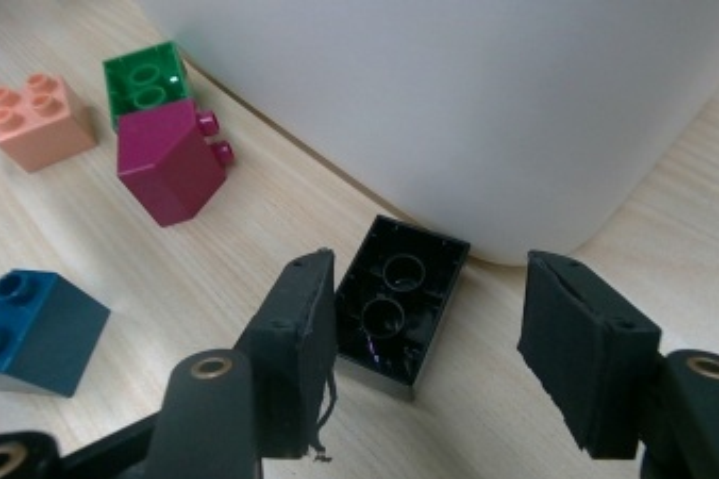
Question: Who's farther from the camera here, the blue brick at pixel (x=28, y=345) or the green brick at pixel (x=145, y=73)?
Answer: The green brick.

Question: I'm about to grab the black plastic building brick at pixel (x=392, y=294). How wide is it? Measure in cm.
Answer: Around 3.1 cm.

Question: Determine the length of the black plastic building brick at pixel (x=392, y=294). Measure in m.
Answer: Around 0.050 m.

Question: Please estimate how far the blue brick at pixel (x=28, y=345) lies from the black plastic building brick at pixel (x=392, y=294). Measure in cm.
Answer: Around 10.7 cm.

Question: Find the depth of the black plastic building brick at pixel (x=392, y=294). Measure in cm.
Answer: Around 13.9 cm.

